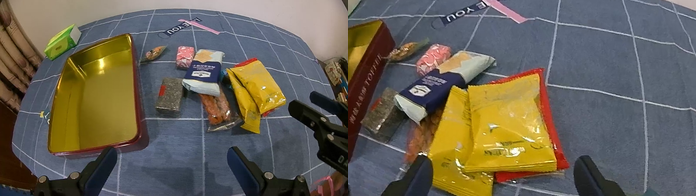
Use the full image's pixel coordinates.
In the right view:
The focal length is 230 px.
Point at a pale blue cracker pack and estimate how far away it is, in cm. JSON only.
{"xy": [444, 87], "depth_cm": 24.1}
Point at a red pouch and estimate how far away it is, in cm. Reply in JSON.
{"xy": [554, 142], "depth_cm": 19.3}
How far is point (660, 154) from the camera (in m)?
0.20
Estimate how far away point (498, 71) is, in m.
0.29
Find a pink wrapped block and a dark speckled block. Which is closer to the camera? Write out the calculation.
Pink wrapped block: at (431, 57), depth ≈ 28.7 cm
Dark speckled block: at (381, 118), depth ≈ 23.6 cm
Comparison: 23.6 < 28.7
Closer: dark speckled block
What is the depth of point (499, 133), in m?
0.18
